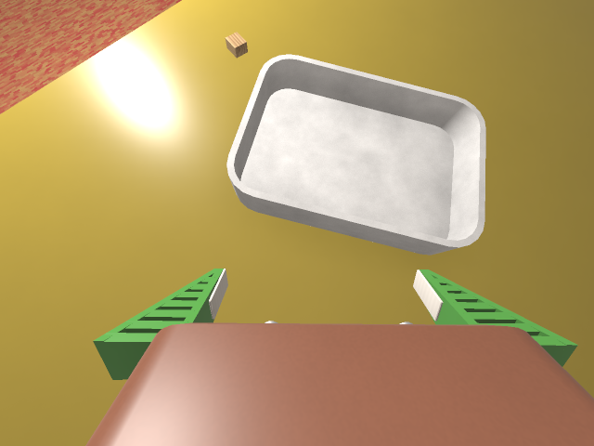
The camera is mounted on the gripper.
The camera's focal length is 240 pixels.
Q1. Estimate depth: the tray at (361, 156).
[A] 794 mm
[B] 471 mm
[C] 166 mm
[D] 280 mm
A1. D

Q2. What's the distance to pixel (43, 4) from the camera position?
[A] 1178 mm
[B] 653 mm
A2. A

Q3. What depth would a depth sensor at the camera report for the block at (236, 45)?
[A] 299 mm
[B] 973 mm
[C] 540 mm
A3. A

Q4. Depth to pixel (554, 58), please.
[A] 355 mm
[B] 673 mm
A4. A

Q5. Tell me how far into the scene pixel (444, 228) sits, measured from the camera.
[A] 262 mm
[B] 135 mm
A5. A

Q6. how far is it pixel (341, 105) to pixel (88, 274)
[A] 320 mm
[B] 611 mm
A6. A

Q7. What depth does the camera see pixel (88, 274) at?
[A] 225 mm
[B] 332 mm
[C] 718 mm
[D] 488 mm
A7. A

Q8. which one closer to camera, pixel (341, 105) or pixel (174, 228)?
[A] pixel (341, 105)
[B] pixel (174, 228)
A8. B

